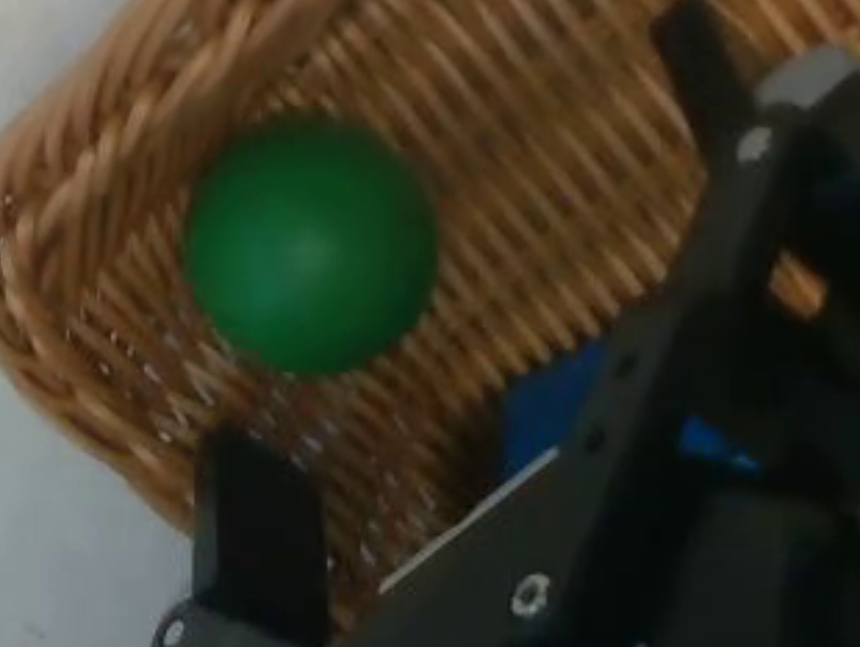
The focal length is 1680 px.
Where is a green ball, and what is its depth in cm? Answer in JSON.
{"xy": [314, 248], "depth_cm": 27.8}
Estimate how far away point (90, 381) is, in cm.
28.2
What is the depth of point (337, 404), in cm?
31.8
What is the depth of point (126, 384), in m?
0.29
